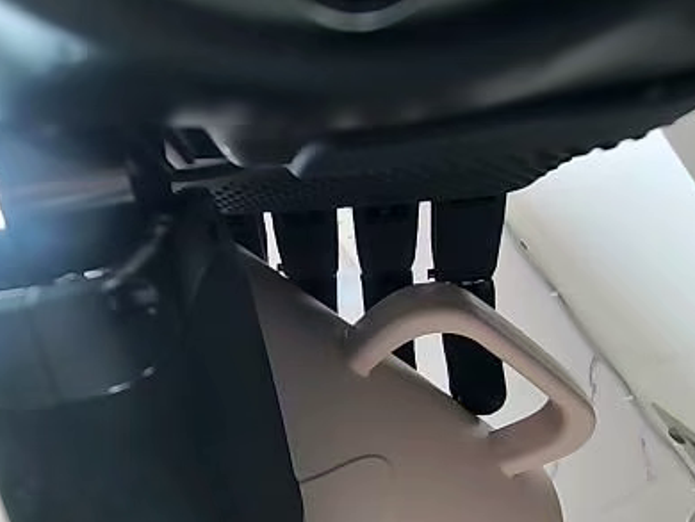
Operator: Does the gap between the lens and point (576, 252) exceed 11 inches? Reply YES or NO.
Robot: YES
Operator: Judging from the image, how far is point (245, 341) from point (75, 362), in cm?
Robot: ~2.0 centimetres
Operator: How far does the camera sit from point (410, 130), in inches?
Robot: ~2.1 inches
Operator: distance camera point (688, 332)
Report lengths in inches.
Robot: ~16.8 inches
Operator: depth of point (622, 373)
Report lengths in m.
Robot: ~0.731 metres
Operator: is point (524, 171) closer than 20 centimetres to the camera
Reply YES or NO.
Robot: YES
